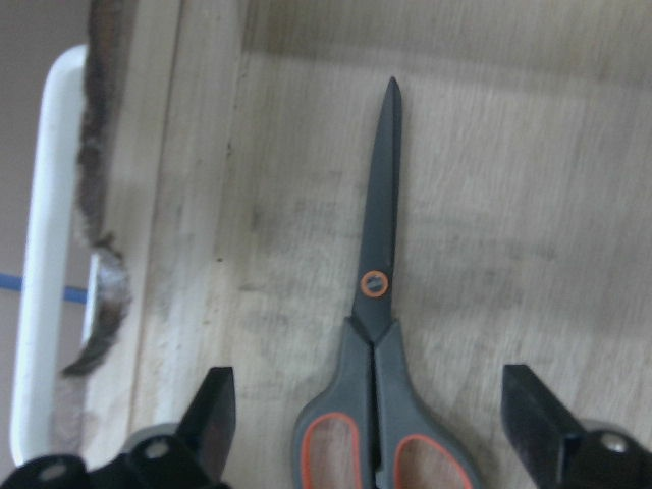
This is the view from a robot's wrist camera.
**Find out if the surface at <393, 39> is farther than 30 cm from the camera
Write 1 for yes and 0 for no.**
0

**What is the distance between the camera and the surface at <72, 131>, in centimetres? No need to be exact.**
Maybe 16 cm.

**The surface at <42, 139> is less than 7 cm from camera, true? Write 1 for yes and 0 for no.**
0

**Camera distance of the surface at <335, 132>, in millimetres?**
180 mm, roughly.

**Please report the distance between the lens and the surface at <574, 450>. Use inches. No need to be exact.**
I'd estimate 4 in.

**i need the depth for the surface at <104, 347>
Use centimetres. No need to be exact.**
That's 14 cm.

